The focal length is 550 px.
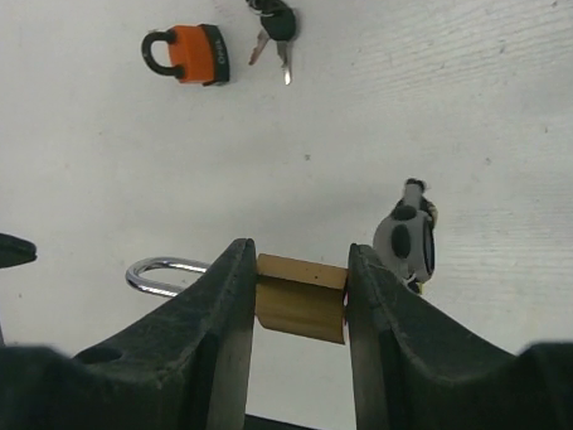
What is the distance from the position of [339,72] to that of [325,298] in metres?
0.253

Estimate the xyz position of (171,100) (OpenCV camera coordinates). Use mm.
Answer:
(-99, -99, 473)

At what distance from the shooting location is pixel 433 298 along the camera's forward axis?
1.213 feet

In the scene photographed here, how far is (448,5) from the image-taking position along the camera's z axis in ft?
1.047

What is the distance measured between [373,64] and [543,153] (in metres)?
0.122

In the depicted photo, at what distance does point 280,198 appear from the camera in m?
0.428

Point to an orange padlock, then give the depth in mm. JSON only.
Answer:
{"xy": [188, 54], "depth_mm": 396}

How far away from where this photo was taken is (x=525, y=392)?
35 mm

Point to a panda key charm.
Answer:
[406, 237]

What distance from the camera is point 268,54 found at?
40.4cm

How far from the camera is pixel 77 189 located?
1.913 feet

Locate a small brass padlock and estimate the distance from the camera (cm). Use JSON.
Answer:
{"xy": [301, 296], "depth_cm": 15.4}

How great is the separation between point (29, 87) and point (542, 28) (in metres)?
0.519

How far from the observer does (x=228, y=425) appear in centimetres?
9.1

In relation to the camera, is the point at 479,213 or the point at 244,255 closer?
the point at 244,255

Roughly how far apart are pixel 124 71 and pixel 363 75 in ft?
0.805

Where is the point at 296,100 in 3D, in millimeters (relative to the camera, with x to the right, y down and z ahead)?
(8, -84, 398)

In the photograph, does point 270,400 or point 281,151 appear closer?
point 281,151

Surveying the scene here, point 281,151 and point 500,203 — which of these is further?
point 281,151

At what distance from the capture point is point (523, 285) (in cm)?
33.2
